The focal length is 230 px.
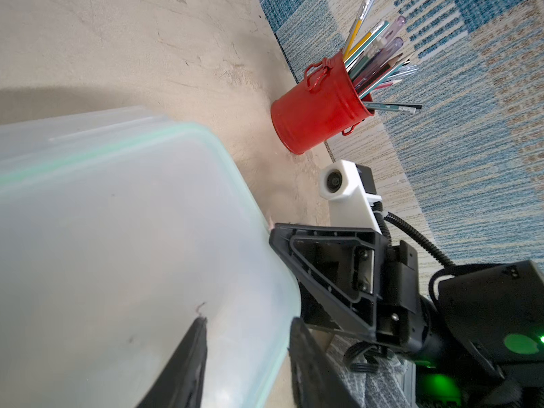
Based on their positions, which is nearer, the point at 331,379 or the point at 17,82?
the point at 331,379

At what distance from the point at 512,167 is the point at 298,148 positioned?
0.345 meters

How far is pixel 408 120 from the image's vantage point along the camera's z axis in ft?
1.461

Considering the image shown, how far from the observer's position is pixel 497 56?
36.4cm

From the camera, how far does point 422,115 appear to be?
0.433 metres

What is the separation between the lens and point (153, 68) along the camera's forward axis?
0.194 metres

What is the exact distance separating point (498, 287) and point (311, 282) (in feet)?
0.379

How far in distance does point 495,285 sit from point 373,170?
36.6 cm

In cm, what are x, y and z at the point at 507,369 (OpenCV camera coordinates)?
(15.4, 10.2, 17.1)

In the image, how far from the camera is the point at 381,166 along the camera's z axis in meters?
0.494

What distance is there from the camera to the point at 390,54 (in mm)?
254

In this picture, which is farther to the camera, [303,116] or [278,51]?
[278,51]

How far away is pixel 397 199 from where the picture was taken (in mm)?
500

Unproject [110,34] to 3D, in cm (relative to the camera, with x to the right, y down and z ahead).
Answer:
(-13.3, -13.1, 17.1)

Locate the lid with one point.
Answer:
(92, 247)

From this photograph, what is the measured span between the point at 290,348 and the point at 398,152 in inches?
18.47

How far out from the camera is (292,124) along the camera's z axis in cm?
33.0

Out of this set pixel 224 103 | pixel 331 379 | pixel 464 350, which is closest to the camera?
pixel 331 379
